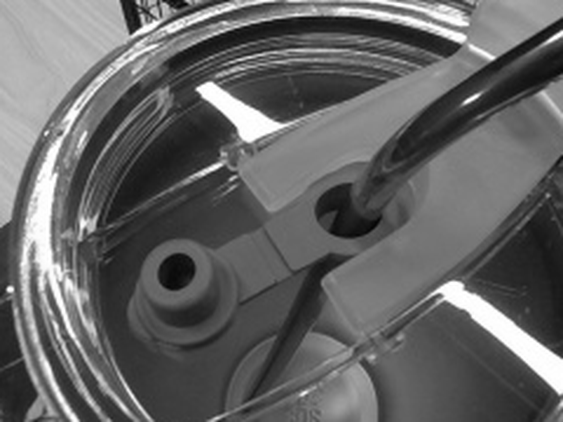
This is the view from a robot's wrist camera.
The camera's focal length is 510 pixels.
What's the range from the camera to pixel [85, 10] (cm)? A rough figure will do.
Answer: 34 cm
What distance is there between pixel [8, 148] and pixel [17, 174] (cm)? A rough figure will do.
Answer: 2 cm
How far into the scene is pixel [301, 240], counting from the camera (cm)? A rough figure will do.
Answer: 7 cm
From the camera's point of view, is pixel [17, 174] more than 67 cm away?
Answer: no
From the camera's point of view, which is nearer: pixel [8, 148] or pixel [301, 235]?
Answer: pixel [301, 235]
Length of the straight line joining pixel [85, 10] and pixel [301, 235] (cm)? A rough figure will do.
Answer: 34 cm
